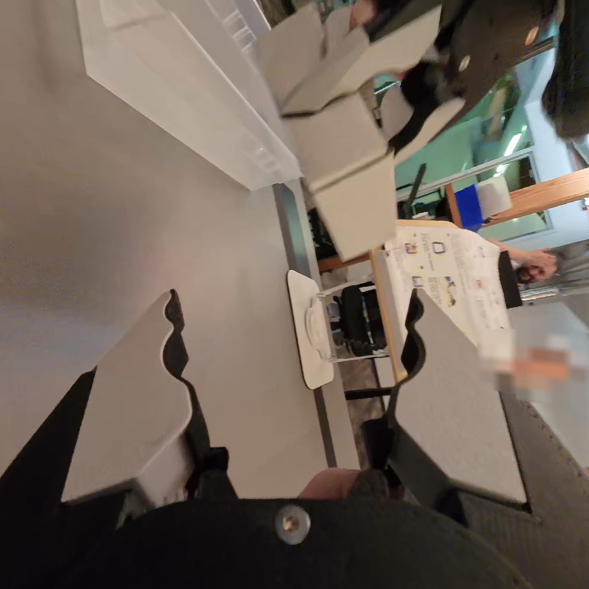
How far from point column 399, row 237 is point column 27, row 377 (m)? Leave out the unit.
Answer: 0.547
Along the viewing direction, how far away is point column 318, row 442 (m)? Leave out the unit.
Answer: 0.516
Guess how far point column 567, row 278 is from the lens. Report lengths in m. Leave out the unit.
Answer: 3.540
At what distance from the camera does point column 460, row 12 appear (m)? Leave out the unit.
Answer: 0.181
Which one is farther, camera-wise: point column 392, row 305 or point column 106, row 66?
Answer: point column 392, row 305
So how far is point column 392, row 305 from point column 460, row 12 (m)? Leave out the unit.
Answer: 0.377
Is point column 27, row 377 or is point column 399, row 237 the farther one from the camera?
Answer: point column 399, row 237
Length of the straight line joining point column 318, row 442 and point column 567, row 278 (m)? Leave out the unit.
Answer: 4.395
